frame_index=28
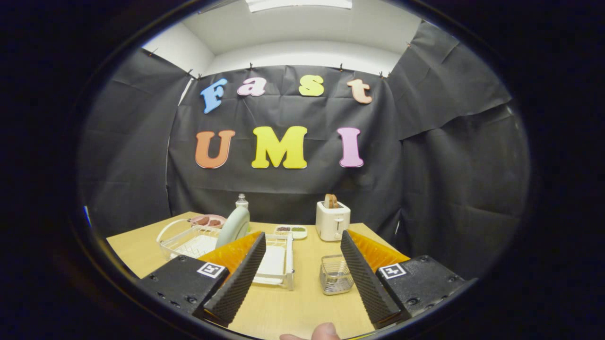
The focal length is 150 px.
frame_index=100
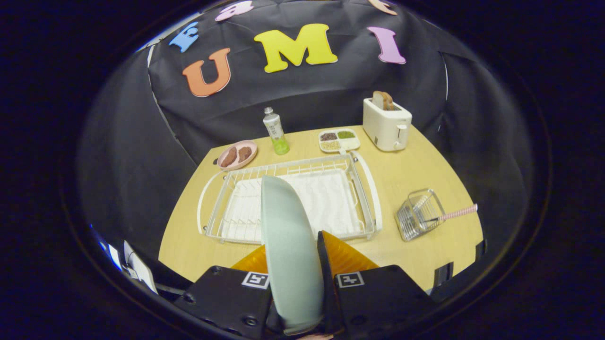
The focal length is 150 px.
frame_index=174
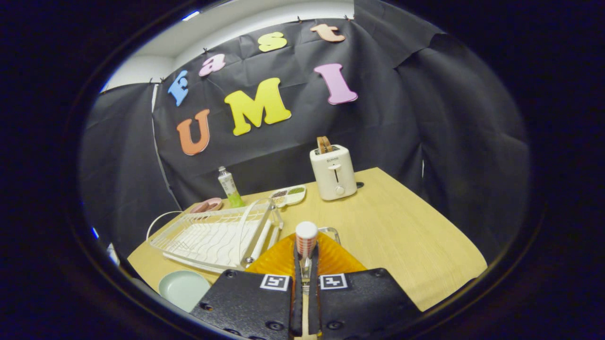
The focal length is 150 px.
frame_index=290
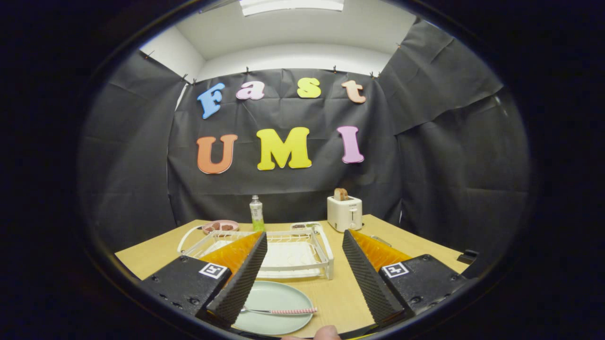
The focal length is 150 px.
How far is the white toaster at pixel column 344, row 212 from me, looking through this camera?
About 651mm.

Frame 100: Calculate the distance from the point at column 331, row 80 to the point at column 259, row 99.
Just about 383mm.

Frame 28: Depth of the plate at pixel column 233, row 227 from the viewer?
Maybe 301mm.

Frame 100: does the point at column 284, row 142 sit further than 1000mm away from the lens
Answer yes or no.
no

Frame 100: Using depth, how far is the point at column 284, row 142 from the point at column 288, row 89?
They're about 348mm apart.

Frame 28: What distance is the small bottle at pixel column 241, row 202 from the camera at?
Maybe 672mm.

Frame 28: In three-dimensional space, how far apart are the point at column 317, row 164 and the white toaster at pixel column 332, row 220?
Best guess: 471mm.

